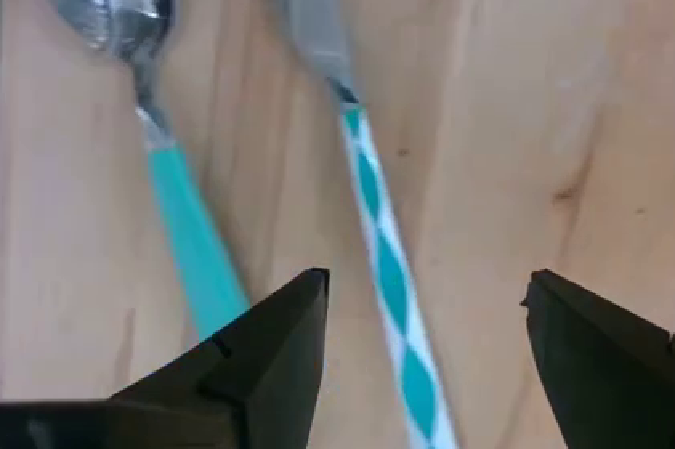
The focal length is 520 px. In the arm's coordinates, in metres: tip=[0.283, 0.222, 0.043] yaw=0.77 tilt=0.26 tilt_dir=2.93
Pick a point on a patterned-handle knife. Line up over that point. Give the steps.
Patterned-handle knife: at (390, 270)
Spot straight below the gripper: (449, 246)
Error right in the picture ≈ -0.018 m
Error up in the picture ≈ -0.007 m
Picture right, in the arm's axes = (cos(yaw), sin(yaw)) = (cos(0.77), sin(0.77)) = (0.718, 0.696)
Picture up, in the arm's axes = (-sin(yaw), cos(yaw)) = (-0.696, 0.718)
Move = error right × picture right + error up × picture up = -0.018 × (0.718, 0.696) + (-0.007) × (-0.696, 0.718) = (-0.008, -0.018) m
Target = tip + move = (0.283, 0.222) + (-0.008, -0.018) = (0.275, 0.204) m
Length of the move = √((-0.008)² + (-0.018)²) = 0.01970 m
Lined up before the move (within 0.02 m)? 0.01970 < 0.02, so yes
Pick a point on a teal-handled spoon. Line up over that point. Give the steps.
Teal-handled spoon: at (165, 148)
Spot straight below the gripper: (449, 246)
Error right in the picture ≈ -0.087 m
Error up in the picture ≈ 0.030 m
Picture right, in the arm's axes = (cos(yaw), sin(yaw)) = (cos(0.77), sin(0.77)) = (0.718, 0.696)
Picture up, in the arm's axes = (-sin(yaw), cos(yaw)) = (-0.696, 0.718)
Move = error right × picture right + error up × picture up = -0.087 × (0.718, 0.696) + 0.030 × (-0.696, 0.718) = (-0.083, -0.039) m
Target = tip + move = (0.283, 0.222) + (-0.083, -0.039) = (0.200, 0.183) m
Length of the move = √((-0.083)² + (-0.039)²) = 0.092 m
Lined up before the move (within 0.02 m)? 0.092 ≥ 0.02, so no
